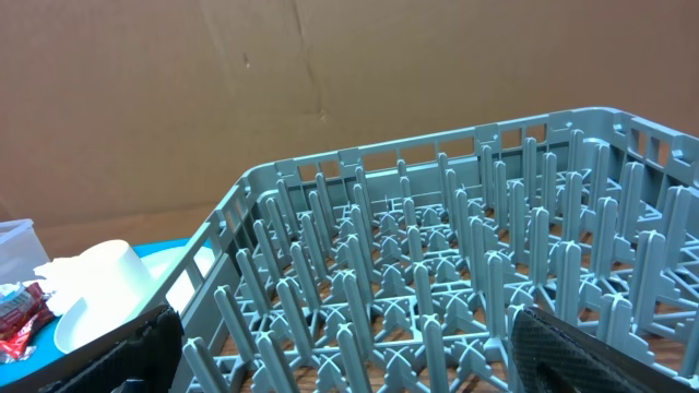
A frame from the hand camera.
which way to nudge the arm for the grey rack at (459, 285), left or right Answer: right
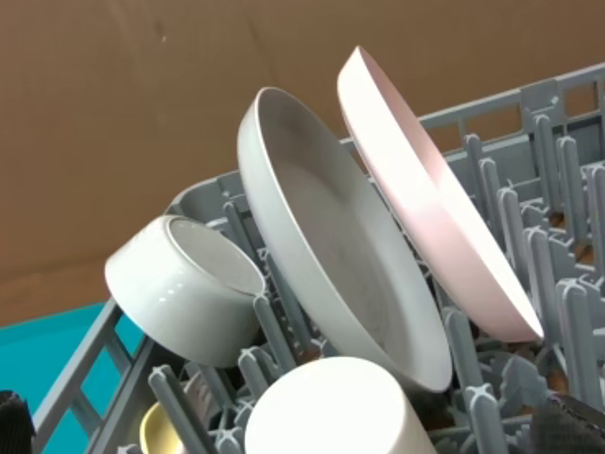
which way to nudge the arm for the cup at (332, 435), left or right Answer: right
